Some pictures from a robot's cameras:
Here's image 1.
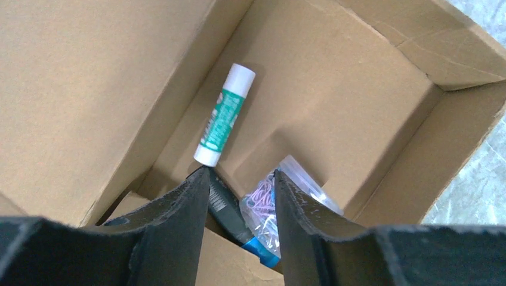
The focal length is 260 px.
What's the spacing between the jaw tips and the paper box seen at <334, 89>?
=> 0.119 metres
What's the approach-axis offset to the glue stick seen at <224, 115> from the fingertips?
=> 0.061 metres
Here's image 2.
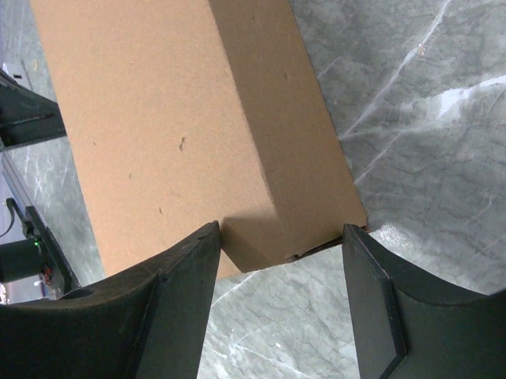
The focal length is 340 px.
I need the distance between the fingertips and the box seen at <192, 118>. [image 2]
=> 0.064 metres
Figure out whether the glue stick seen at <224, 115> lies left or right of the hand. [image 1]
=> left
